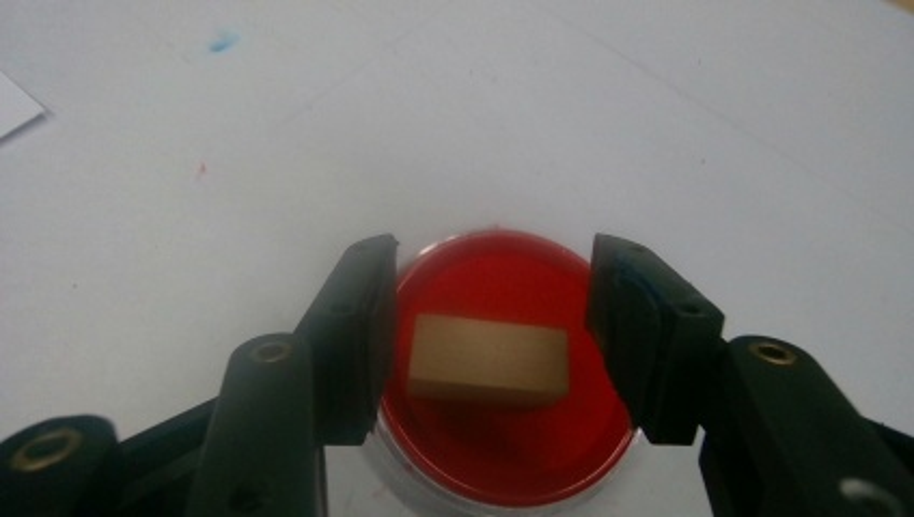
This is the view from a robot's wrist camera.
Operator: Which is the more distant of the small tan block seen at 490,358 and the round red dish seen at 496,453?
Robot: round red dish
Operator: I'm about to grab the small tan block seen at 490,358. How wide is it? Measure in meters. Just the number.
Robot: 0.017
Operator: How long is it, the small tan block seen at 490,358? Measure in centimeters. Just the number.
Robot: 2.9
